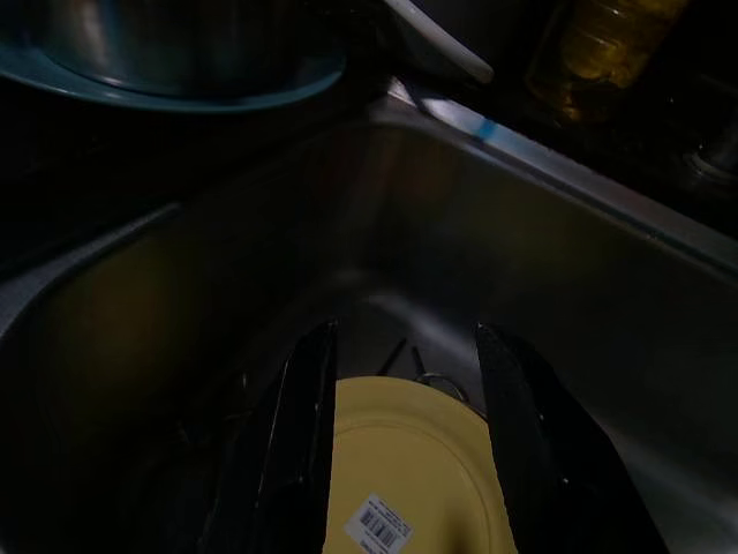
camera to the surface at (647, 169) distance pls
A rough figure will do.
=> 35 centimeters.
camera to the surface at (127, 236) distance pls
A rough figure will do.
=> 21 centimeters.
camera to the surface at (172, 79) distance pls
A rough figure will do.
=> 23 centimeters.
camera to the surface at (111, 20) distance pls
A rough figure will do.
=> 21 centimeters.
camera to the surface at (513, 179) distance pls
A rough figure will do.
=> 36 centimeters.
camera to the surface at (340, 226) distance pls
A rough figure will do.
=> 39 centimeters.
